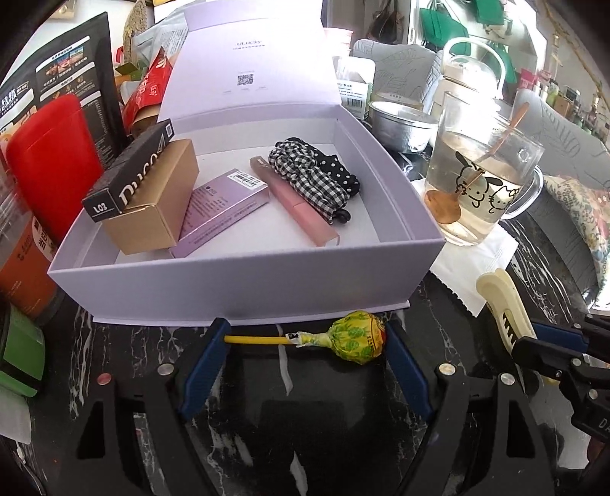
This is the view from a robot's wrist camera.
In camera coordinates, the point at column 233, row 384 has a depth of 105 millimeters.
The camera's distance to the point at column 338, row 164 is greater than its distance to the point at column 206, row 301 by 86 millimeters.
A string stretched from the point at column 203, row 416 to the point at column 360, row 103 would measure 446 millimeters.
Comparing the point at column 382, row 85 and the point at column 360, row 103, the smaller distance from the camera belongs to the point at column 360, row 103.
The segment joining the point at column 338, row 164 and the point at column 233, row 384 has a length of 181 millimeters.
